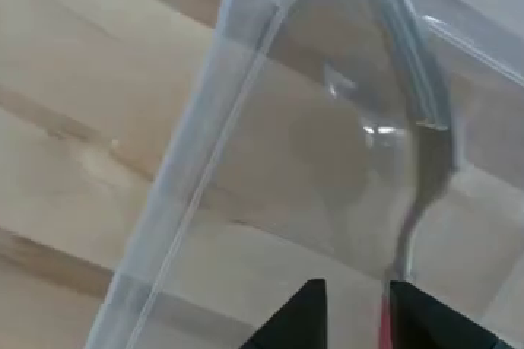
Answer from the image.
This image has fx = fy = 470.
Do we move right or left to line up with the red-handled fork at (x=406, y=231)? Reply in plain English.
The side of the gripper that the red-handled fork at (x=406, y=231) is on is the right.
remaining end effector advance to the red-handled fork at (x=406, y=231)? Reply in plain English.
Projected onto the approach axis, the distance from the fingertips to the red-handled fork at (x=406, y=231) comes to 62 millimetres.
